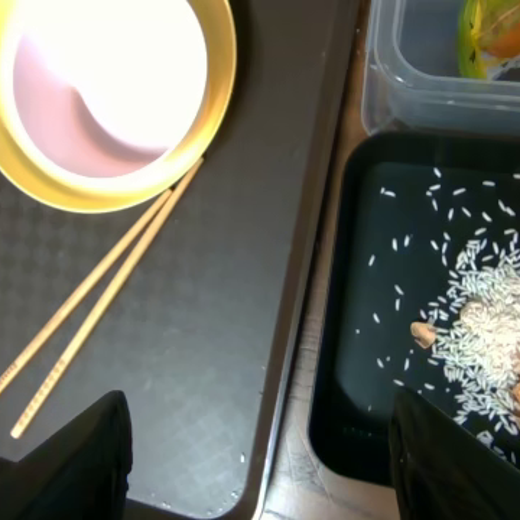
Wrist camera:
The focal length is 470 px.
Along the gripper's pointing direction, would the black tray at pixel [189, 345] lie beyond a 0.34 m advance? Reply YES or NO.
NO.
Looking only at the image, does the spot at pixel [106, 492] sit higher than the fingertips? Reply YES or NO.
NO.
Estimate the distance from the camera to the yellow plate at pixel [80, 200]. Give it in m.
0.303 m.
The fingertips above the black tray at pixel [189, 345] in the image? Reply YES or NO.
NO.
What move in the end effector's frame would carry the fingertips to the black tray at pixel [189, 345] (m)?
Left: 0.042 m, down: 0.111 m, forward: 0.186 m.
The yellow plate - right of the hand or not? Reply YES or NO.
NO.
